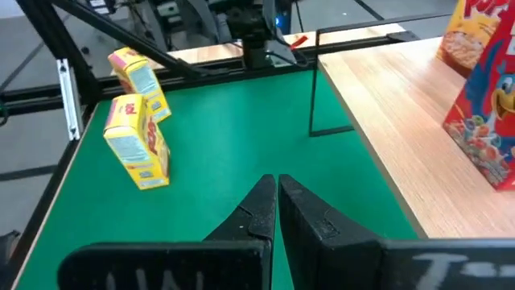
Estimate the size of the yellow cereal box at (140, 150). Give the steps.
Real size ≈ 13.4 cm
Edges: (114, 99), (158, 185)
Size in pixels = √((158 − 114)² + (185 − 99)²) = 97 px
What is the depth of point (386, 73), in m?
0.299
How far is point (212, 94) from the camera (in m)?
0.544
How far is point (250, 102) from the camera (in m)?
0.517
